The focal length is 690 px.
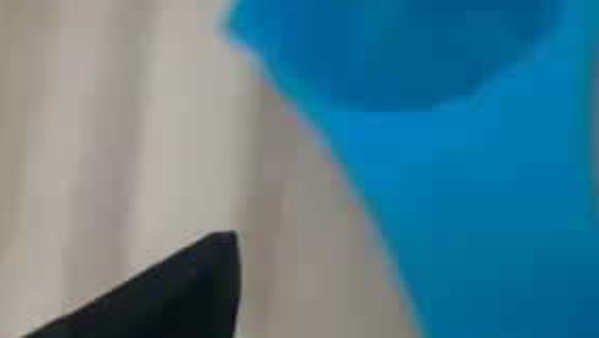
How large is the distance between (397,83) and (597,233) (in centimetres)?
6.8

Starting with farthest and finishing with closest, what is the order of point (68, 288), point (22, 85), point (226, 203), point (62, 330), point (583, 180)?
1. point (22, 85)
2. point (68, 288)
3. point (226, 203)
4. point (583, 180)
5. point (62, 330)

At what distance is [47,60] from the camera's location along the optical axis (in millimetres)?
235

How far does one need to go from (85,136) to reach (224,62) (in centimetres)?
5.3

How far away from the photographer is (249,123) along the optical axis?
18.5 centimetres

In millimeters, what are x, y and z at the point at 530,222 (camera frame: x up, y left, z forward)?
(-9, -37, 107)

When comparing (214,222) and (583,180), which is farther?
(214,222)

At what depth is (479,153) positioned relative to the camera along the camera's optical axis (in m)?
0.112

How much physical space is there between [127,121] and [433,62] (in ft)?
0.320

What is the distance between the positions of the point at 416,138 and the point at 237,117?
8.1 cm

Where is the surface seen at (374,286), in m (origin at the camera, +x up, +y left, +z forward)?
(-0.026, -0.017, 0.155)

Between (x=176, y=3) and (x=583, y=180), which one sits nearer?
(x=583, y=180)

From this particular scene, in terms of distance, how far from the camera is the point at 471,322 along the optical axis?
4.32 inches

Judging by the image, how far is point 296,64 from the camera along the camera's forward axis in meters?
0.140

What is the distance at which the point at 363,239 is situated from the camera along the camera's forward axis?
0.160 metres

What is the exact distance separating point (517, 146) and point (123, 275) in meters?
0.124

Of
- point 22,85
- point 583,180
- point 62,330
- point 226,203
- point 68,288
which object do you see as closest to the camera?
point 62,330

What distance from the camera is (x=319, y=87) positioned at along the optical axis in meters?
0.137

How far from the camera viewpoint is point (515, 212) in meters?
0.108

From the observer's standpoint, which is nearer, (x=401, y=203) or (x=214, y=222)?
(x=401, y=203)

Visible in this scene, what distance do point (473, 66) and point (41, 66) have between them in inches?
5.96

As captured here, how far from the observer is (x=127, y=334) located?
0.072 m

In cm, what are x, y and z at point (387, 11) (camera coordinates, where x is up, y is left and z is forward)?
(3.8, -2.1, 16.4)
